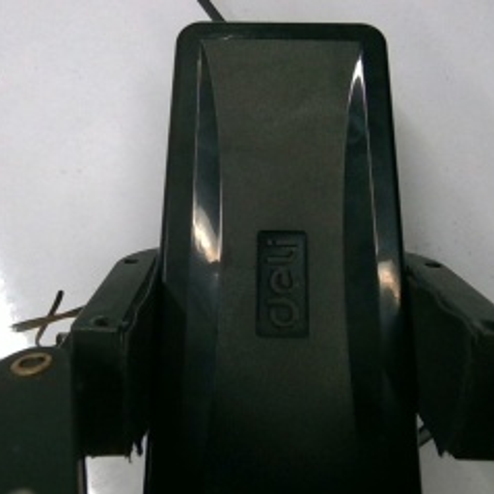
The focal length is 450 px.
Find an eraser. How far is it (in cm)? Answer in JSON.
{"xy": [279, 270], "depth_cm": 7.7}
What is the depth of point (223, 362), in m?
0.074
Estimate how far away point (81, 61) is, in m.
0.137
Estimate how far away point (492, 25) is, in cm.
14.2
